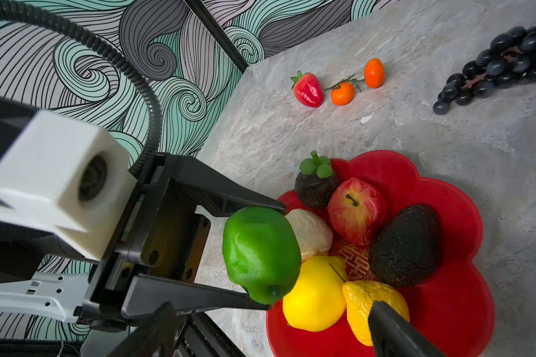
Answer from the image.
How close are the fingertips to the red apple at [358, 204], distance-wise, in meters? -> 0.178 meters
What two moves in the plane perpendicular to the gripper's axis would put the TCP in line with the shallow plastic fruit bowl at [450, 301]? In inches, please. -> right 6.2 inches, down 3.1 inches
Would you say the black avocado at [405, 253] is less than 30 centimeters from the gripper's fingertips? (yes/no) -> yes
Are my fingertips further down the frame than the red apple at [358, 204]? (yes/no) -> yes
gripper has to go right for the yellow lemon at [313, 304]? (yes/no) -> yes
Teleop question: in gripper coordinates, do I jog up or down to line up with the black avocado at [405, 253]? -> down
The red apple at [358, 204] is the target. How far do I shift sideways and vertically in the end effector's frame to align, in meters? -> right 0.098 meters, down 0.034 meters
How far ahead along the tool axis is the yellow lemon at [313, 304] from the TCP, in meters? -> 0.089 meters
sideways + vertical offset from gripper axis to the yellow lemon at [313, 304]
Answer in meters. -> right 0.045 meters, down 0.114 meters
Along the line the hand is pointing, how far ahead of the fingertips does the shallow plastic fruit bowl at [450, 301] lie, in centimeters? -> 6.4 centimeters
